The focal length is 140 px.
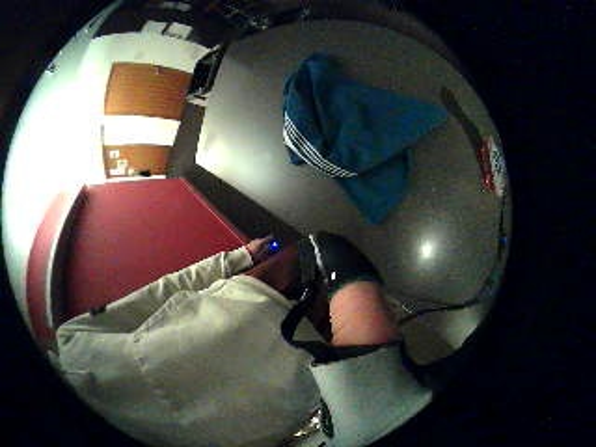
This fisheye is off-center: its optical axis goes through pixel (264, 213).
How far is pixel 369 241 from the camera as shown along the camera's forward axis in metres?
0.254

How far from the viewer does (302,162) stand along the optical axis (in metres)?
0.313

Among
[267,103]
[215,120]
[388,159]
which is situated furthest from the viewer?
[215,120]

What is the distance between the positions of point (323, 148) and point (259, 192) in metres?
0.221

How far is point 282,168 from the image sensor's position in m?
0.360

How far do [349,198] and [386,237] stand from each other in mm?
112

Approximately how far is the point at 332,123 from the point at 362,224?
0.682ft

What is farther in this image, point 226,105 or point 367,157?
point 226,105

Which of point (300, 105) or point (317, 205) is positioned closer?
point (300, 105)

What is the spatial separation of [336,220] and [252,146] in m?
0.313

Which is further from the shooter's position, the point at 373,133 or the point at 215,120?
the point at 215,120

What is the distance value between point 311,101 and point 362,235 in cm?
28.9

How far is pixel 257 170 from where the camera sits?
41.0 cm

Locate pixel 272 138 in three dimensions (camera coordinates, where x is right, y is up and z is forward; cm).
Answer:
(2.3, 20.3, 36.1)

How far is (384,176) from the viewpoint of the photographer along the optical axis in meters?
0.198

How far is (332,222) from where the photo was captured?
30.1cm

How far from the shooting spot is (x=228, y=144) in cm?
47.5

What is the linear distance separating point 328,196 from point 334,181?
0.035 m

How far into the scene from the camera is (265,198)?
0.409 meters

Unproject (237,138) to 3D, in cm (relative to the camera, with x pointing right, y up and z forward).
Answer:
(-8.9, 25.1, 44.3)

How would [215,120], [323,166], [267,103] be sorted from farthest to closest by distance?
[215,120]
[267,103]
[323,166]

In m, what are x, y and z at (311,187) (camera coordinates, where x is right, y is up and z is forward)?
(0.109, 0.062, 0.319)

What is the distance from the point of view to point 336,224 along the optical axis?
0.297m
